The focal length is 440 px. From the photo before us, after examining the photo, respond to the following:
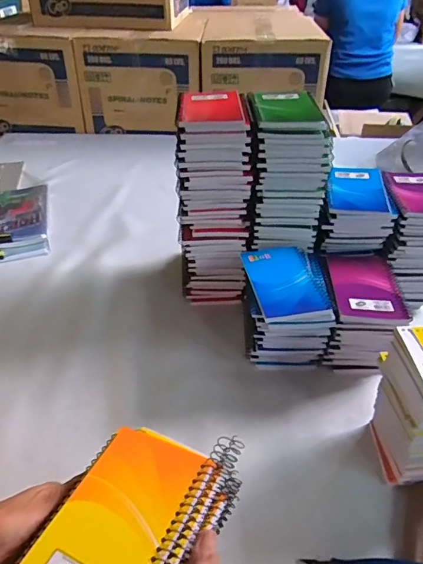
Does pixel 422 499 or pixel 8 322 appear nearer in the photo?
pixel 422 499

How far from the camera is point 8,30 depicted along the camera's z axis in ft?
4.007

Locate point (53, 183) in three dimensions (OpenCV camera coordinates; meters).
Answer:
(-0.368, -0.229, 1.030)

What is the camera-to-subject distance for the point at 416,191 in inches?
25.61

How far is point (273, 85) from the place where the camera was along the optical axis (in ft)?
3.962

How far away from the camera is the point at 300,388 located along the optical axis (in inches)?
22.61

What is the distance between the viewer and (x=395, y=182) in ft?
2.213

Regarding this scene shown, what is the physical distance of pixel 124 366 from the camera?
0.591 m

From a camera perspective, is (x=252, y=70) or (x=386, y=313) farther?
(x=252, y=70)

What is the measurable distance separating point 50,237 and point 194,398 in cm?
47.6

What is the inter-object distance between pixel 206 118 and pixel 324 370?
0.368m

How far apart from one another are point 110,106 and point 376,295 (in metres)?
1.041

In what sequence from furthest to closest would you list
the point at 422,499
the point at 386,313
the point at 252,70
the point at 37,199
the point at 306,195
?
the point at 252,70 > the point at 37,199 > the point at 306,195 > the point at 386,313 > the point at 422,499

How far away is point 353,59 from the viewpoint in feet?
7.130

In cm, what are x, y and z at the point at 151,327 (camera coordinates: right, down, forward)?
(-8.9, 6.6, 64.9)

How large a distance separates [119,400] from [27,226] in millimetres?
455

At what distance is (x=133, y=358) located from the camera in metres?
0.601

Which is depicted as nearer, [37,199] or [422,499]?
[422,499]

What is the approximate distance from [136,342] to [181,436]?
0.517 ft

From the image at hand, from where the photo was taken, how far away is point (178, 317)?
0.668 m

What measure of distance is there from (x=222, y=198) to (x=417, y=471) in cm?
39.4

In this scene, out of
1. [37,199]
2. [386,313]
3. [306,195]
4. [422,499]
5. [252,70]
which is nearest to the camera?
[422,499]

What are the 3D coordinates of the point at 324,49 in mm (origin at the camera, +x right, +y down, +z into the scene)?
(300, -618, 1174)
